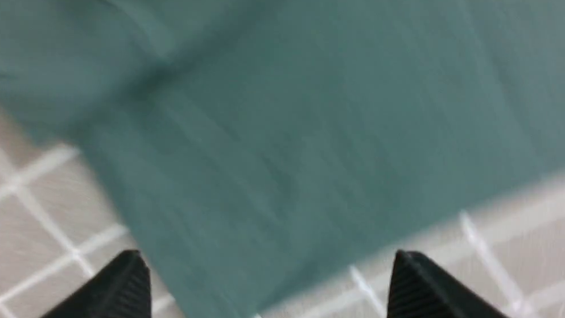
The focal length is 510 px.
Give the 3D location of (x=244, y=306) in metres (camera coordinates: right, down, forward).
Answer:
(-0.016, 0.062, 0.216)

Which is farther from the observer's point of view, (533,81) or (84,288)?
(533,81)

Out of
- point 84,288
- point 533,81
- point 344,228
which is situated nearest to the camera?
point 84,288

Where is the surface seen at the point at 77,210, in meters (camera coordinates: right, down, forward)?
(-0.082, 0.020, 0.201)

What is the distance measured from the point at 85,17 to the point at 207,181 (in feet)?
0.239

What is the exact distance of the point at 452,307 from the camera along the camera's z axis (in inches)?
3.54

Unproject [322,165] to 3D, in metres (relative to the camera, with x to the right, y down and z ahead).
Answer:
(0.015, 0.002, 0.191)

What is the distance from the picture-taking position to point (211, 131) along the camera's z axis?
0.188 m

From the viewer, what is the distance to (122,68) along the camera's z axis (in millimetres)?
183

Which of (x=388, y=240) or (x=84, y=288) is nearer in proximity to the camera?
(x=84, y=288)

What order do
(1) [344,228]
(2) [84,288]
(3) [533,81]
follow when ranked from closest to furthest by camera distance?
(2) [84,288] → (3) [533,81] → (1) [344,228]

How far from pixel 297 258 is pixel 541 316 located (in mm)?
102

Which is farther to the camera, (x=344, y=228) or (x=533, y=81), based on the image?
(x=344, y=228)

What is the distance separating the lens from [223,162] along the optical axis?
192mm

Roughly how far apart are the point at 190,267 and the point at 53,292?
0.061m

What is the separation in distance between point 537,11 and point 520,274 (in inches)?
3.97

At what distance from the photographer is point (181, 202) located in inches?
7.81

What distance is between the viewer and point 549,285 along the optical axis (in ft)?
0.687

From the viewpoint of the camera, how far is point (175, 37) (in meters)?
0.178

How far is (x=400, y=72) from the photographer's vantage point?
0.588ft

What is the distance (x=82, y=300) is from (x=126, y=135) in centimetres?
11.0

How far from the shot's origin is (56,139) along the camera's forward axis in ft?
0.630

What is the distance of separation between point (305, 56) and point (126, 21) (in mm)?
64
